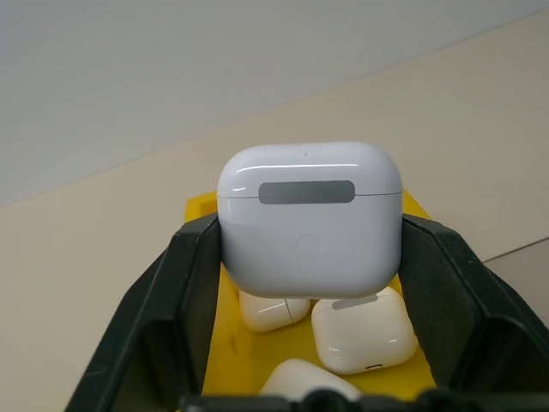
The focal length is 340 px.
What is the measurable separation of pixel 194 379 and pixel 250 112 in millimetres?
482

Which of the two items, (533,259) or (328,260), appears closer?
(328,260)

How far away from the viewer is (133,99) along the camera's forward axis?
1.556 ft

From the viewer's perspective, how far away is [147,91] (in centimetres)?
47.2

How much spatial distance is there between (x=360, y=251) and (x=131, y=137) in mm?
490

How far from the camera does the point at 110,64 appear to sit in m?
0.447

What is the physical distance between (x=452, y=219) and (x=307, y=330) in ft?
0.442

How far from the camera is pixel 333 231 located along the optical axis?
0.086 m

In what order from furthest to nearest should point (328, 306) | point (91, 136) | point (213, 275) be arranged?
point (91, 136), point (328, 306), point (213, 275)

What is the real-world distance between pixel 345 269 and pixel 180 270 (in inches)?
1.64

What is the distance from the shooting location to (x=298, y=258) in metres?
0.088

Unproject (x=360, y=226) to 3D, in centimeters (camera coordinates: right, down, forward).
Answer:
(2.1, 0.5, 8.5)

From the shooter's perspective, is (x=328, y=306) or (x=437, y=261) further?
(x=328, y=306)

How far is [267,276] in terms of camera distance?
8.9cm

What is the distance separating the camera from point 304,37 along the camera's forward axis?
47.9 cm

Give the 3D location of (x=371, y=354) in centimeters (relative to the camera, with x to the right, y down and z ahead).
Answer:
(4.3, 6.7, 15.2)

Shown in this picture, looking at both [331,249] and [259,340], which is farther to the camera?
[259,340]

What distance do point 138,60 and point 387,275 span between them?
474mm

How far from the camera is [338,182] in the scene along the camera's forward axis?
0.278 feet

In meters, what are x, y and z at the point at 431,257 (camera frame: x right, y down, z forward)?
(0.034, 0.011, 0.073)

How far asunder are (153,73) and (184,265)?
466 millimetres

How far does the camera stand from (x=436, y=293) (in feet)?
0.230

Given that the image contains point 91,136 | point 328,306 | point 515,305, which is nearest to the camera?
point 515,305
